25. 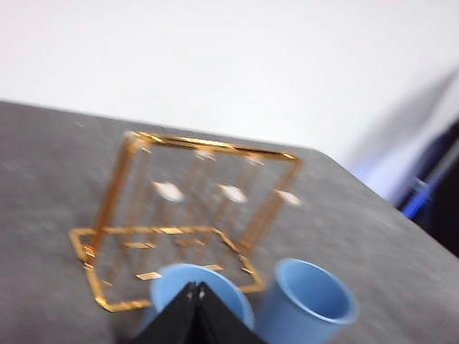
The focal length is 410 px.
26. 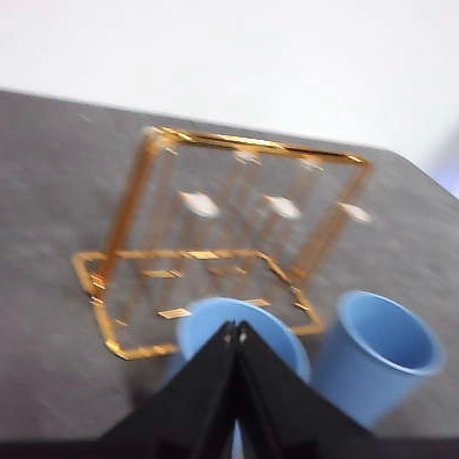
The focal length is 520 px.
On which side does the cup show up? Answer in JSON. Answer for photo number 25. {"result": "right"}
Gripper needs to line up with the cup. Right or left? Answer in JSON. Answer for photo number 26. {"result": "right"}
